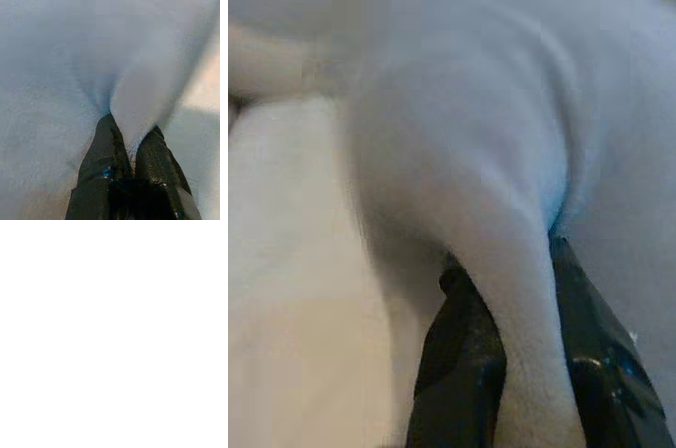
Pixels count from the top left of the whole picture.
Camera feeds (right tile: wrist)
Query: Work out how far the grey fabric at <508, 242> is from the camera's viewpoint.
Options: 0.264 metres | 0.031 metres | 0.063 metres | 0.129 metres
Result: 0.063 metres
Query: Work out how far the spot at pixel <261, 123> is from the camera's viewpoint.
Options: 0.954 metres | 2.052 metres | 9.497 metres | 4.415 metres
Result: 0.954 metres
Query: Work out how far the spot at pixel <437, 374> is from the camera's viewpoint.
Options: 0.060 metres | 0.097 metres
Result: 0.060 metres
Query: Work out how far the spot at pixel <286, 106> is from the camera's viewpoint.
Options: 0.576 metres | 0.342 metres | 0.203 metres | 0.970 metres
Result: 0.970 metres
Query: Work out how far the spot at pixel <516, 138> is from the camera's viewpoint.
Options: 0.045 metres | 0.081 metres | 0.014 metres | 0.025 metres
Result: 0.081 metres
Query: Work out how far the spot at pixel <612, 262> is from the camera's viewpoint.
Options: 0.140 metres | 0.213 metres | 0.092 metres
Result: 0.092 metres
